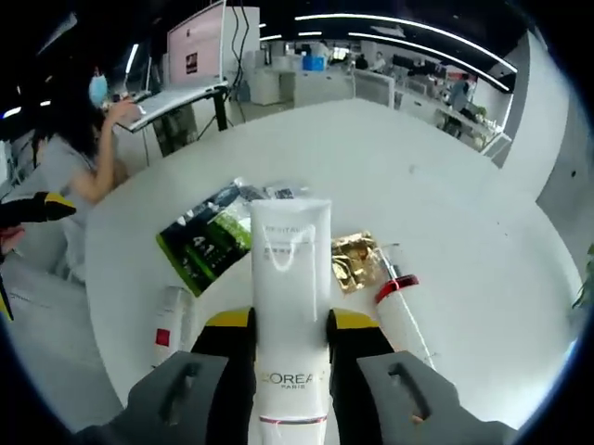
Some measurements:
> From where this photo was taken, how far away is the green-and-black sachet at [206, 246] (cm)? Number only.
21.3
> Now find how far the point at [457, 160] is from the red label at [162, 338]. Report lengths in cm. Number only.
73.4
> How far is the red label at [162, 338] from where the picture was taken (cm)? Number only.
11.5
